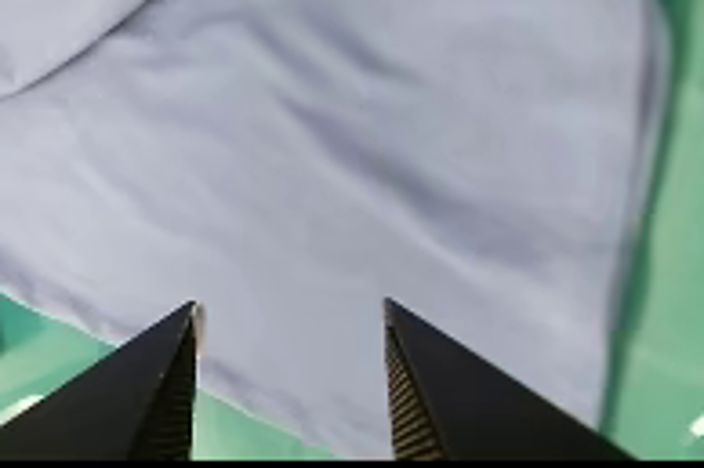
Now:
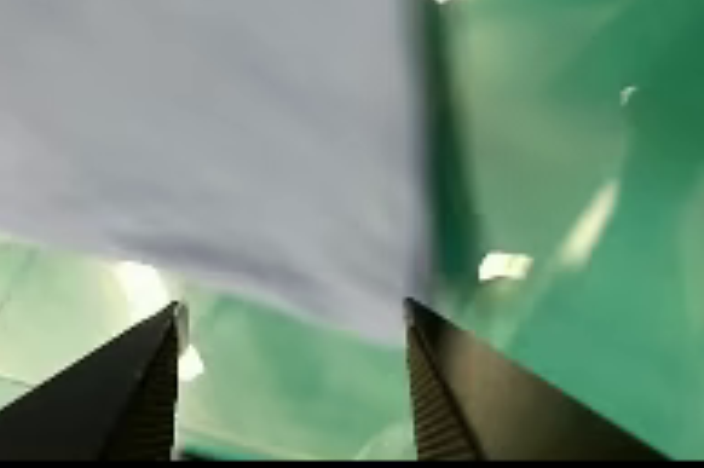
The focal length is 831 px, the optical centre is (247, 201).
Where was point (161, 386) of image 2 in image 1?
on the gripper
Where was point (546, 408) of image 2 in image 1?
on the gripper
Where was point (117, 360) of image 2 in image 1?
on the gripper
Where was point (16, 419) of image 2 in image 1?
on the gripper
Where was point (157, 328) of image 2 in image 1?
on the gripper
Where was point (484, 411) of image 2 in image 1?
on the gripper
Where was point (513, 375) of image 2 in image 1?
on the gripper
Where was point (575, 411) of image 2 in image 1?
on the gripper
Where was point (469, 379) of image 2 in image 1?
on the gripper
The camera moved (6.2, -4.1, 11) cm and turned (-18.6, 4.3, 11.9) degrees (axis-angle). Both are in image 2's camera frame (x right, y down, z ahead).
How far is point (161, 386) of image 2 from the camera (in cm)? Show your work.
In image 1: it moves with the camera, so can't triangulate
Estimated depth ≈ 14.5 cm
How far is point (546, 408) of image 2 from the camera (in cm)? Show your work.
In image 1: it moves with the camera, so can't triangulate
Estimated depth ≈ 12.0 cm
